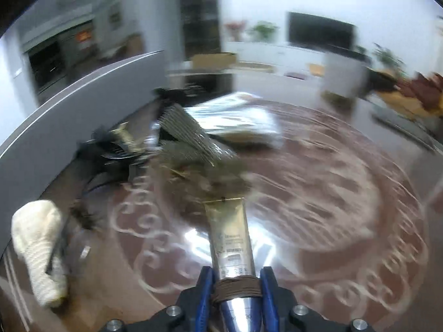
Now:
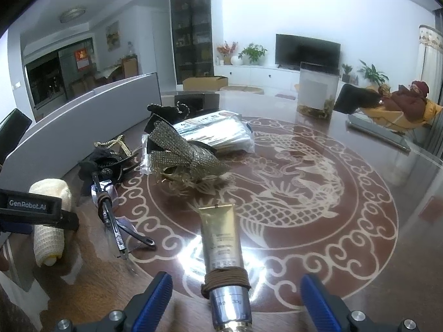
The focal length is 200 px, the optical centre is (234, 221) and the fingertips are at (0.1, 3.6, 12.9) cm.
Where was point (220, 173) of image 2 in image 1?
[241, 171]
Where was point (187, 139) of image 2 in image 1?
[203, 128]
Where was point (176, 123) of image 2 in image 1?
[188, 109]
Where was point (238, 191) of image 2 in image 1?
[263, 198]
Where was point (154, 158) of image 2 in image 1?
[166, 150]
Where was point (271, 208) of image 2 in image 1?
[302, 222]
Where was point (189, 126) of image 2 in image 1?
[203, 112]
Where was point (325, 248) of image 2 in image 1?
[358, 274]
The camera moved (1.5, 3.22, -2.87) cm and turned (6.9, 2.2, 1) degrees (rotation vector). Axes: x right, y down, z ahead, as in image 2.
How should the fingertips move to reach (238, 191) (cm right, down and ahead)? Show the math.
In image 1: (263, 198)
Lens distortion: small
With the camera's turn undone = (263, 198) rotated by (-6.9, -2.2, -1) degrees = (255, 222)
Parallax in y = 222 − 191 = 31 px
Pixels from centre = 222 − 221 = 1 px
Depth = (focal length × move down − pixels from centre × move ahead) / parallax = (200 × 3.22 − 1 × (-2.87)) / 31 = (644 − (-2.87)) / 31 = 646.87 / 31 = 20.9 cm
Right of the camera = (x − centre x) × depth / focal length = (238 − 234) × 20.9 / 200 = 0.4 cm
Down from the camera = (y − centre y) × depth / focal length = (191 − 221) × 20.9 / 200 = -3.1 cm
From the fingertips = (right, down, depth) − fingertips = (0.4, -3.1, 20.9) − (0.1, 3.6, 12.9) = (0.3, -6.7, 8.0) cm
Is that point where the fingertips would close? no
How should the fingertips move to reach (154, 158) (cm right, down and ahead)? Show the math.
In image 1: (166, 150)
Lens distortion: too large to triangulate
Depth by eye ≈ 17.1 cm
Right of the camera ≈ -7.6 cm
Down from the camera ≈ -6.0 cm
From the fingertips = (right, down, depth) − fingertips = (-7.6, -6.0, 17.1) − (0.1, 3.6, 12.9) = (-7.7, -9.6, 4.2) cm
Is that point where the fingertips would close? no
